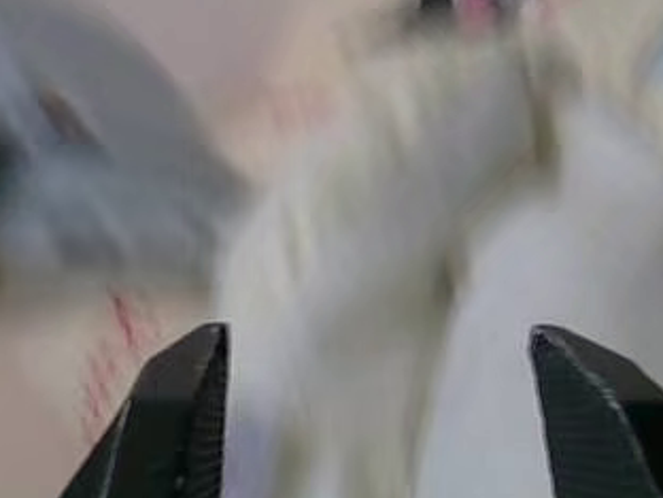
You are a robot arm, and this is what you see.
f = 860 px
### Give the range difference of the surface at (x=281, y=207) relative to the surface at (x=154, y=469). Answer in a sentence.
The surface at (x=281, y=207) is more remote from the camera than the surface at (x=154, y=469) by 0.265 meters.

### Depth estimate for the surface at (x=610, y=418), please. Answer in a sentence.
The camera is separated from the surface at (x=610, y=418) by 0.090 meters.

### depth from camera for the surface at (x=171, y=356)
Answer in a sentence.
The range from the camera to the surface at (x=171, y=356) is 0.102 meters.

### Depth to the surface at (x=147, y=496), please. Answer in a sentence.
The depth of the surface at (x=147, y=496) is 0.077 meters.

